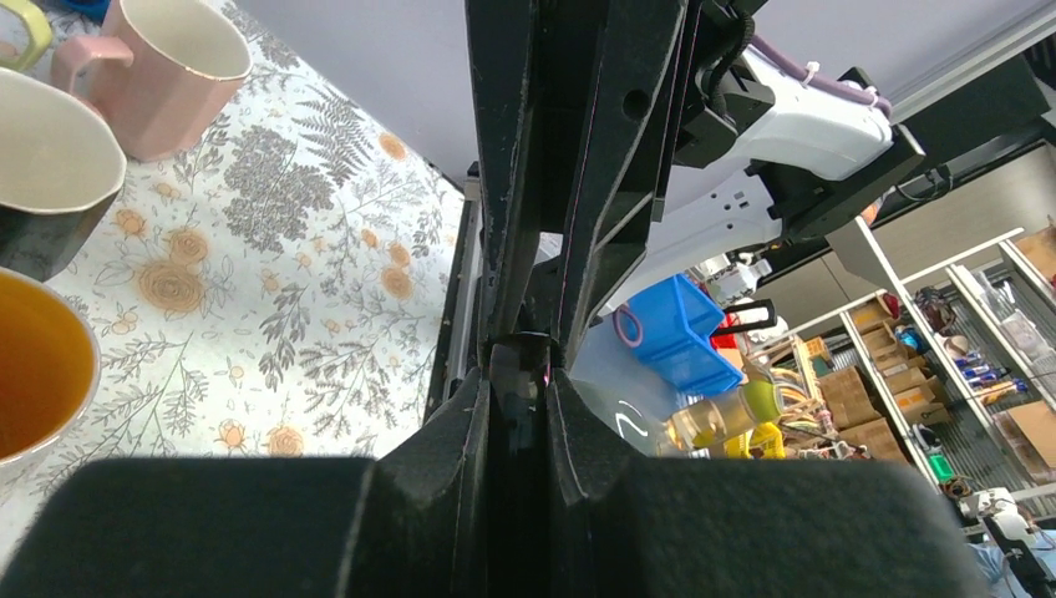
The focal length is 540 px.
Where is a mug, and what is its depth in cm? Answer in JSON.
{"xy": [64, 162], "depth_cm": 27.1}
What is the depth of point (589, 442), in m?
0.09
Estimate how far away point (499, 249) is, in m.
0.15
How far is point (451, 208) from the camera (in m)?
0.72
